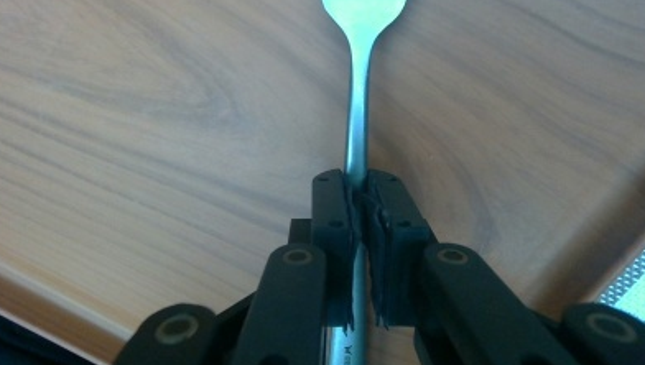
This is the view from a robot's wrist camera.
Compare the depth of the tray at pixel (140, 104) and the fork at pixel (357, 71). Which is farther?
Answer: The tray
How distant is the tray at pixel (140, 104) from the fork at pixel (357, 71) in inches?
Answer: 3.0 in
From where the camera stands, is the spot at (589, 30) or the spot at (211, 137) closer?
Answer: The spot at (589, 30)
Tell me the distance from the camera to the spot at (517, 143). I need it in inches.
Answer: 4.2 in
